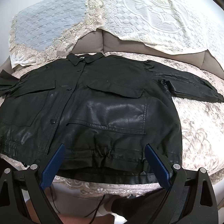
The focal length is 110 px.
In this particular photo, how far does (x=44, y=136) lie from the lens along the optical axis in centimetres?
19.0

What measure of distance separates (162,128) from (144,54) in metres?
0.504

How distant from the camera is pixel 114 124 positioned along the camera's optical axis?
0.210 metres

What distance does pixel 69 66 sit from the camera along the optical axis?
0.419 metres

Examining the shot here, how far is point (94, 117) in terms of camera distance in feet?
0.683

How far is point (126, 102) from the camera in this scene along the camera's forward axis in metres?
0.229

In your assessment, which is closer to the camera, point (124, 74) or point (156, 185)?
point (156, 185)

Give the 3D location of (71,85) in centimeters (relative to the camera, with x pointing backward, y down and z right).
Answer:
(-31.5, -8.7, -12.9)

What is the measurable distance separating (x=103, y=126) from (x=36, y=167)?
0.154 meters

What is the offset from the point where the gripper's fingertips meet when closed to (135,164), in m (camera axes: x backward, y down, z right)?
(-0.024, 0.044, 0.048)

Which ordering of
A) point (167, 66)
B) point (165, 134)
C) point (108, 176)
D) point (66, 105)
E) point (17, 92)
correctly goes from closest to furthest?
point (108, 176), point (165, 134), point (66, 105), point (17, 92), point (167, 66)

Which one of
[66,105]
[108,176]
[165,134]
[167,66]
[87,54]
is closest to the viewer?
[108,176]

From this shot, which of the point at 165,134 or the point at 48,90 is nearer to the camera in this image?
the point at 165,134

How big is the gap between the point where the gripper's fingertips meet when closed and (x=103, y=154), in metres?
0.051

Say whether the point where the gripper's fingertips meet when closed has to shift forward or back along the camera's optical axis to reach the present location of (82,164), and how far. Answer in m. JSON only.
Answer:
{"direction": "forward", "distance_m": 0.025}

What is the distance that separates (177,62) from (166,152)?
0.600 metres

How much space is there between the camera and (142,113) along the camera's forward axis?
0.220 meters

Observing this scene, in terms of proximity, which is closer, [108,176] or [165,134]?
[108,176]

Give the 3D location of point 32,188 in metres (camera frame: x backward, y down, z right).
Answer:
(-0.038, 0.048, -0.049)

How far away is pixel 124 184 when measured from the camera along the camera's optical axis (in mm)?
159

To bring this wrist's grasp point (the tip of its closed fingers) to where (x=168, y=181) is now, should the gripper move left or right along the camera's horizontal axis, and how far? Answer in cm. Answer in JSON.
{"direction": "right", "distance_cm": 5.3}

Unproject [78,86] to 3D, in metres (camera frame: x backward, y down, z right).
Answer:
(-0.307, -0.080, -0.100)

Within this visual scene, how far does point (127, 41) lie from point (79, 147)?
564mm

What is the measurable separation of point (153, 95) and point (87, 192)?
0.270 metres

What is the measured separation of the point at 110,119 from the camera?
212 millimetres

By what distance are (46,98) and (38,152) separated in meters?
0.169

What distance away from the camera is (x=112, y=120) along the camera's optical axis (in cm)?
21.2
